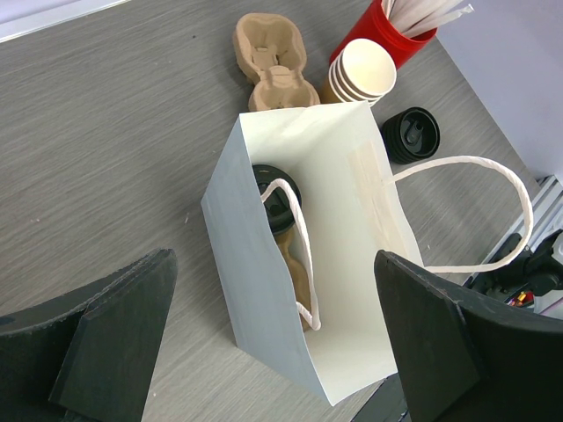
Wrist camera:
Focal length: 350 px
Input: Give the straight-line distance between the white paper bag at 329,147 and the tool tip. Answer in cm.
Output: 21.9 cm
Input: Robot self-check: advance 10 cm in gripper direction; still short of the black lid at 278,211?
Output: Yep
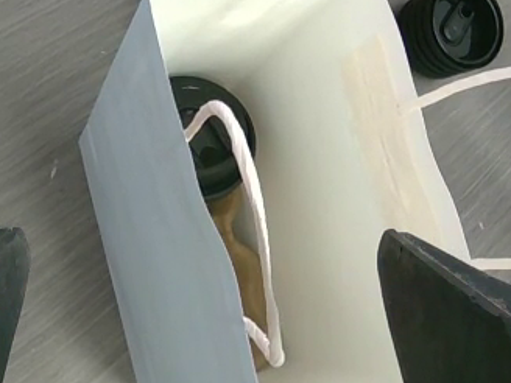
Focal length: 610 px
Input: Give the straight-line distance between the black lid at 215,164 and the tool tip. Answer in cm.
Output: 23.5 cm
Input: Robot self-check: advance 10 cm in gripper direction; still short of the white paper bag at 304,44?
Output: Yep
